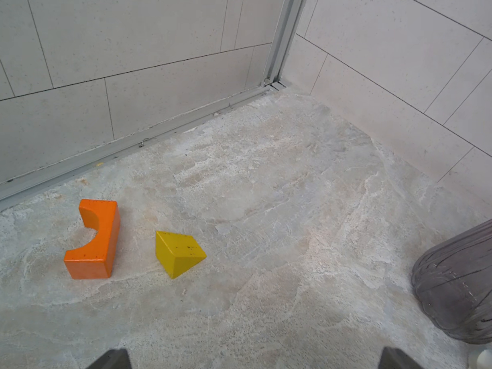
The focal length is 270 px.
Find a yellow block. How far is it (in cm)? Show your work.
Pixel: (179, 252)
Opposite edges: (165, 232), (189, 268)
Size in the image = √((189 − 165)² + (268 − 232)²) = 43 px
Actual size ≈ 3.9 cm
Depth = focal length × actual size / size in the image = 270 × 3.9 / 43 = 24.5 cm
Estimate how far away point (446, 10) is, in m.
0.426
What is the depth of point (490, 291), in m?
0.257
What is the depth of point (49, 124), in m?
0.306
